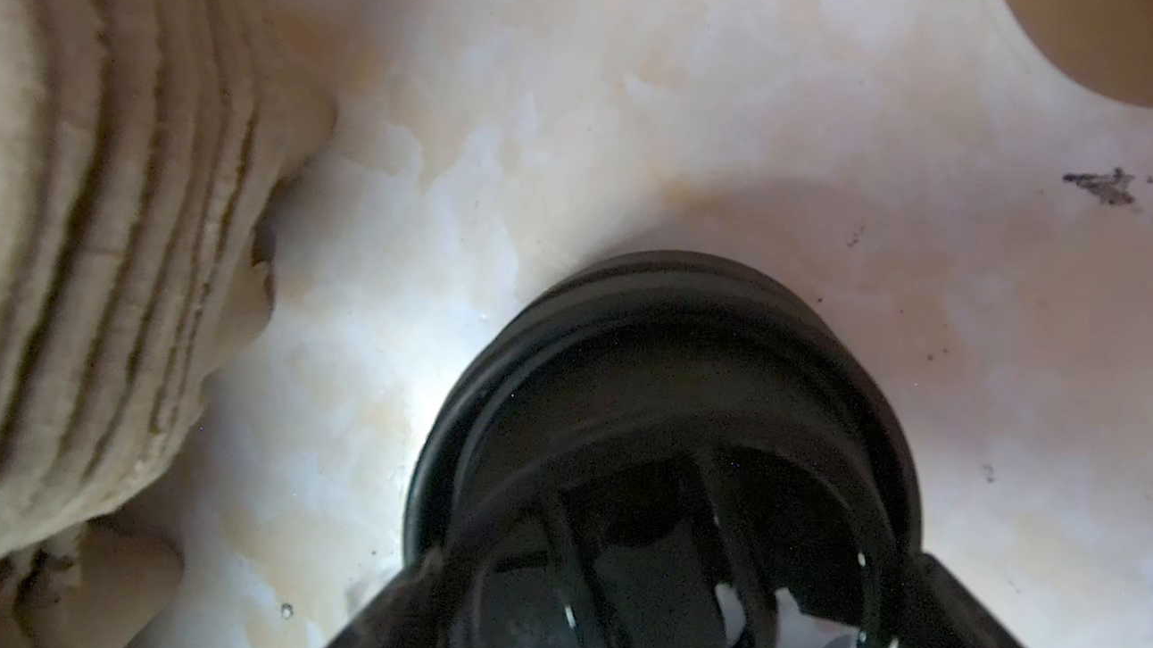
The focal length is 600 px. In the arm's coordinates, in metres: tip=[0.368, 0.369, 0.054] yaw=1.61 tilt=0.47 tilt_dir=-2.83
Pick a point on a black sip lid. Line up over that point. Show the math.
Black sip lid: at (668, 633)
Spot straight below the gripper: (658, 588)
Gap right in the image ≈ 0.002 m
Gap up in the image ≈ -0.003 m
Image right, in the arm's axes = (cos(yaw), sin(yaw)) = (cos(1.61), sin(1.61)) = (-0.039, 0.999)
Image up, in the arm's axes = (-sin(yaw), cos(yaw)) = (-0.999, -0.039)
Move = gap right · image right + gap up · image up = 0.002 · (-0.039, 0.999) + (-0.003) · (-0.999, -0.039) = (0.003, 0.002) m
Target = tip + move = (0.368, 0.369) + (0.003, 0.002) = (0.371, 0.371) m
Distance to move = √(0.003² + 0.002²) = 0.004 m
Lined up to begin with (within 0.02 m)? 0.004 < 0.02, so yes
